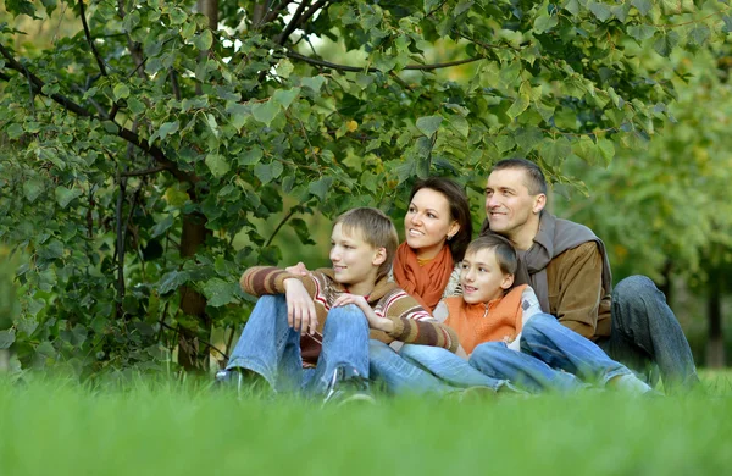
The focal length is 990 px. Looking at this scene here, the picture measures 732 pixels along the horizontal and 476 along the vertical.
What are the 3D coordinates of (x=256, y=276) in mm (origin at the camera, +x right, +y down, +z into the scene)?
(-444, 156, 4027)

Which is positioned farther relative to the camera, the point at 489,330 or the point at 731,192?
the point at 731,192

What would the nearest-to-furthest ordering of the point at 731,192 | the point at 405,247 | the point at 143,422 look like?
the point at 143,422 → the point at 405,247 → the point at 731,192

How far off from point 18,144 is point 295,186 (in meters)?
1.37

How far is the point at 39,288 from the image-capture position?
4.24 m

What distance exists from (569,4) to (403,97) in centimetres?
185

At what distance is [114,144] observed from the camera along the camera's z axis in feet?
16.0

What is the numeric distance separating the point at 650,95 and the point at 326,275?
251 cm

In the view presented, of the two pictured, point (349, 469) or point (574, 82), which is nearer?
point (349, 469)

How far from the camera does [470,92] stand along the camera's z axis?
5305 mm

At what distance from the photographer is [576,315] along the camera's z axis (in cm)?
423

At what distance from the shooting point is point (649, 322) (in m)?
4.30

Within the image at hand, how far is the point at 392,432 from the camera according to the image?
2.52m

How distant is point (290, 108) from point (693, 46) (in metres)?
2.10

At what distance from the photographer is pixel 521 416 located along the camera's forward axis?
9.58 feet

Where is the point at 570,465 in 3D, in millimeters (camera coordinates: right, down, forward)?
(458, 510, 2221)

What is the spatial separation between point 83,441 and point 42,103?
10.8ft

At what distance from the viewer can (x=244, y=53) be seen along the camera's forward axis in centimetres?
475

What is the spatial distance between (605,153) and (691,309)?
91.6 ft

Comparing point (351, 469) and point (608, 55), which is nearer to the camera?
point (351, 469)

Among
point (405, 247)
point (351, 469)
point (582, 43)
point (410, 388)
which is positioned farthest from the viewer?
point (582, 43)

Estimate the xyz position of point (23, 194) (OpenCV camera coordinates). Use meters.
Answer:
(-1.50, -0.19, 4.34)

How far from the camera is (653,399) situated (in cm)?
343
